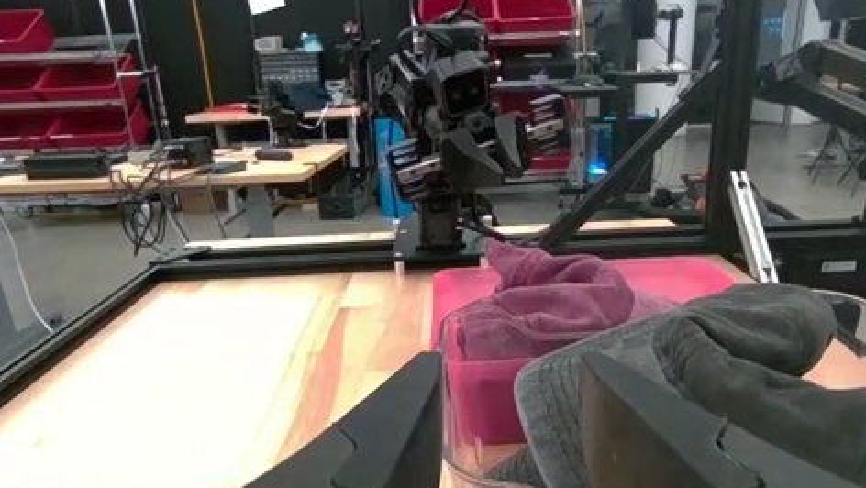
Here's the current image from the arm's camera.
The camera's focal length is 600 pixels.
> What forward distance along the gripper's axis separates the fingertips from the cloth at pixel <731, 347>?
The cloth at pixel <731, 347> is 6.5 inches ahead.
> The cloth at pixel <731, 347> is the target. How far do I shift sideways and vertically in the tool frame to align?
The sideways and vertical offset from the gripper's axis to the cloth at pixel <731, 347> is 4.8 inches right and 3.0 inches down.
